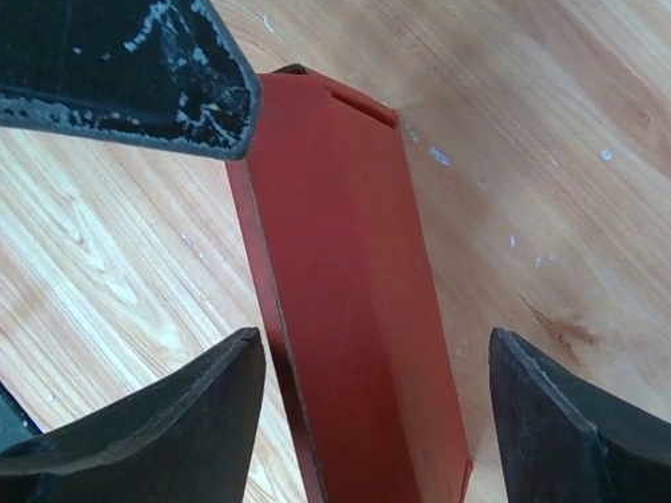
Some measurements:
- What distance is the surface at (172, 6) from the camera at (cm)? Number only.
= 7.8
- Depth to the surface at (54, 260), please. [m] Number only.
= 0.251
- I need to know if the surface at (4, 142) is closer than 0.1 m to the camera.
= no
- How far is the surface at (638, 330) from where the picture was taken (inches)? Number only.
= 7.1
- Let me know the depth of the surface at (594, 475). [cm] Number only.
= 7.1
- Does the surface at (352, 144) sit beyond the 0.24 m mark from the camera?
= no
